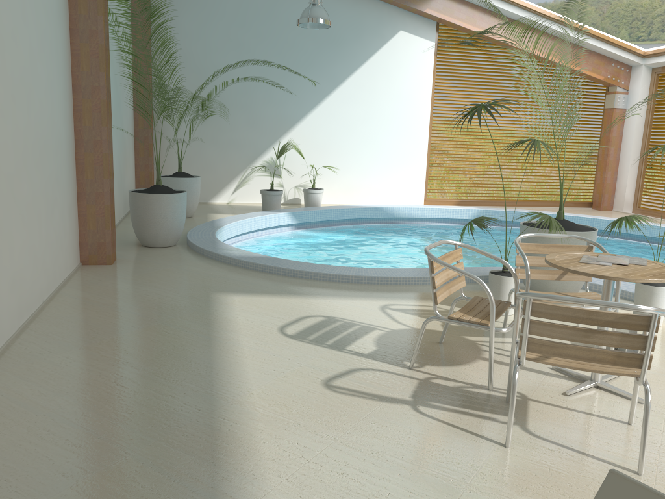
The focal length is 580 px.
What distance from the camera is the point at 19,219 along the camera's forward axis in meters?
3.85

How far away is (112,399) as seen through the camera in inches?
115

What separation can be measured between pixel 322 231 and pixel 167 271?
15.1 ft

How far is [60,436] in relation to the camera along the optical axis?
2560mm

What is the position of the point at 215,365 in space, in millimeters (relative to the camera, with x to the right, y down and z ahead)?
(-690, 686, 3407)

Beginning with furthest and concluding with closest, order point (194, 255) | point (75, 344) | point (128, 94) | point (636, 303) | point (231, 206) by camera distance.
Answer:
point (231, 206) > point (128, 94) > point (194, 255) > point (636, 303) > point (75, 344)

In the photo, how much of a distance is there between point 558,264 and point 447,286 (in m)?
0.68

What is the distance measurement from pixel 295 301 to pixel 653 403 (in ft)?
8.73

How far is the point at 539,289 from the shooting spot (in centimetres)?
514

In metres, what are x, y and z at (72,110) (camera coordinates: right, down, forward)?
(-2.44, -1.31, 5.41)

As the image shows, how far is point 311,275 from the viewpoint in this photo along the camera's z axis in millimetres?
5530

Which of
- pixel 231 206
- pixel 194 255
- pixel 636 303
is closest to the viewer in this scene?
pixel 636 303

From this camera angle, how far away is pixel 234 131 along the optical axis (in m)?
10.9

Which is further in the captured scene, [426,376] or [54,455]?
[426,376]

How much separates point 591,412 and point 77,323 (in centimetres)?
331

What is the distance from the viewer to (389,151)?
38.2ft

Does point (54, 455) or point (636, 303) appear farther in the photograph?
point (636, 303)

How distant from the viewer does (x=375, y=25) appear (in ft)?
36.4

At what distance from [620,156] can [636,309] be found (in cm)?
1150

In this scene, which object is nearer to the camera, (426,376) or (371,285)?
(426,376)

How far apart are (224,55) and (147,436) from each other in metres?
9.25

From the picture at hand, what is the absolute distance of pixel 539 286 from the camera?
16.8 feet

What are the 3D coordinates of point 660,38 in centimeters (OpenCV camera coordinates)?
(912, -587, 1600)
